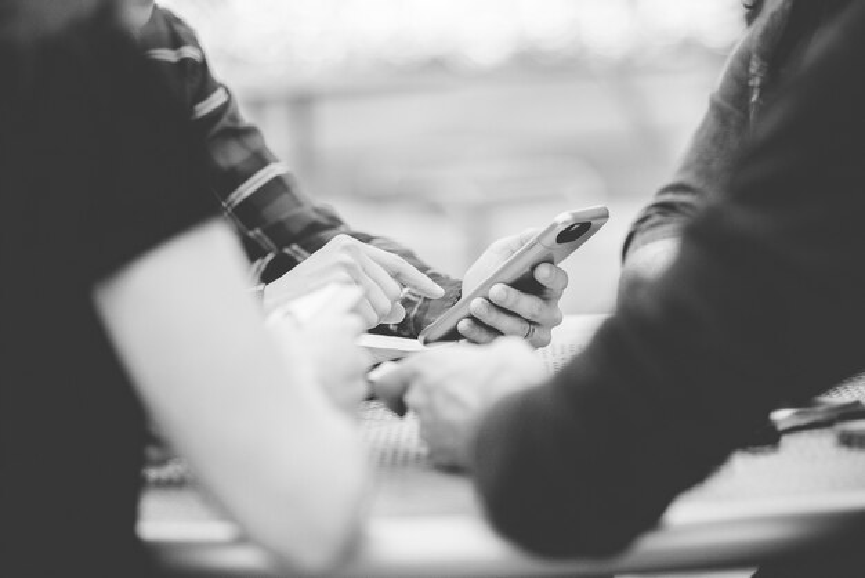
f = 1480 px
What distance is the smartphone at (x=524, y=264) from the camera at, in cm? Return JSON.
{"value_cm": 94.6}
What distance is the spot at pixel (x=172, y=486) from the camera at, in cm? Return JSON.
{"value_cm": 75.7}
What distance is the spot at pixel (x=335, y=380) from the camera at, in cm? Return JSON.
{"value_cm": 73.1}
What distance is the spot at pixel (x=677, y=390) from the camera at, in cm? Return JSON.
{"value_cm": 66.3}
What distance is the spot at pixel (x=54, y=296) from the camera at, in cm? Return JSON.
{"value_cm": 66.2}
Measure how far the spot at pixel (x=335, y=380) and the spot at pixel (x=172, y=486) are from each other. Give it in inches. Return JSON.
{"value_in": 4.1}
